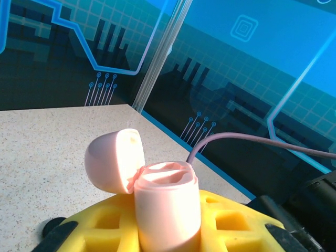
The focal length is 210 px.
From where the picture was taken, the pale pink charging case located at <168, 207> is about 5.5 centimetres away.
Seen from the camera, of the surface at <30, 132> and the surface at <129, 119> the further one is the surface at <129, 119>.
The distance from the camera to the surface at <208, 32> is 76.7 centimetres.
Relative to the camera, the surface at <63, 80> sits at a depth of 60.9 centimetres.
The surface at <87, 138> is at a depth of 58.3 centimetres.
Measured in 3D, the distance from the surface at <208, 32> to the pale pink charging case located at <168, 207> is 81.8 centimetres.
